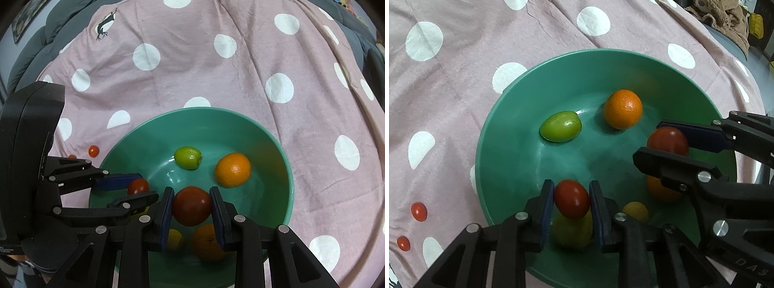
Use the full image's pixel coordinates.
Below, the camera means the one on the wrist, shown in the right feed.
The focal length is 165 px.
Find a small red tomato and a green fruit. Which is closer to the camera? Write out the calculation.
Small red tomato: at (572, 203), depth ≈ 10.0 cm
Green fruit: at (560, 126), depth ≈ 17.0 cm
Depths: 10.0 < 17.0
Closer to the camera: small red tomato
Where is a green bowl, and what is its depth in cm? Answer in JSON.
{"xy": [509, 135], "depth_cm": 13.9}
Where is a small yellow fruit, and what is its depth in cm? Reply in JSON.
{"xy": [636, 211], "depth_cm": 12.8}
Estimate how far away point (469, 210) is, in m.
0.151
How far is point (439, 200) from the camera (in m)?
0.165
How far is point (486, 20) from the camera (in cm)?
20.3
